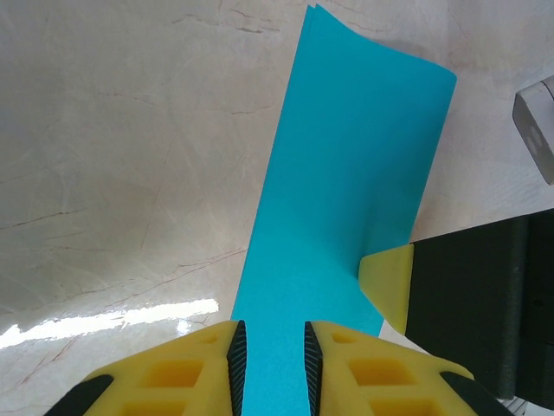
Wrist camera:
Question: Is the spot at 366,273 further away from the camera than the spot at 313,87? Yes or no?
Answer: Yes.

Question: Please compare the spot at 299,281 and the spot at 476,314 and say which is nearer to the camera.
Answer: Closer: the spot at 476,314

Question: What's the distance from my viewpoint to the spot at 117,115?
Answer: About 97 mm.

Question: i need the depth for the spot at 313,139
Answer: Roughly 144 mm.

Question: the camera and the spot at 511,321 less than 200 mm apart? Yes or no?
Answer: Yes.

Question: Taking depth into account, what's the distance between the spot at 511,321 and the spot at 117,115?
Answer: About 138 mm.

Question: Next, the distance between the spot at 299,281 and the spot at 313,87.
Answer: approx 85 mm

